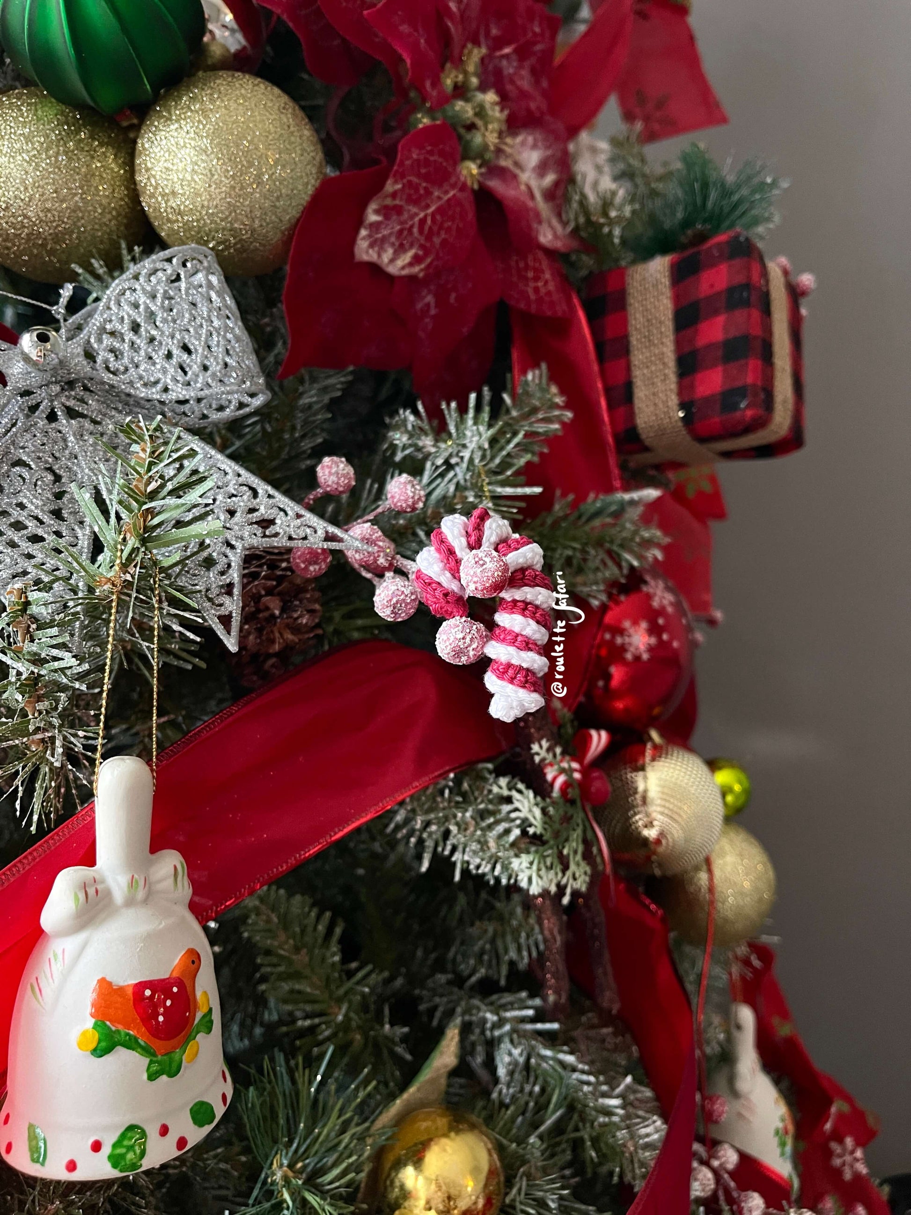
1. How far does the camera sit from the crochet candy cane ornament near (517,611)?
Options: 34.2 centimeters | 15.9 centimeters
34.2 centimeters
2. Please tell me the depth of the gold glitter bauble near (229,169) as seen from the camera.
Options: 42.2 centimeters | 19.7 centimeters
42.2 centimeters
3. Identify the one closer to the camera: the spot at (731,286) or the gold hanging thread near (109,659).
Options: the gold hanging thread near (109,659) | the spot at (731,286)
the gold hanging thread near (109,659)
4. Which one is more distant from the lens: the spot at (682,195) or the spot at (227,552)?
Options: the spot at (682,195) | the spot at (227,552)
the spot at (682,195)
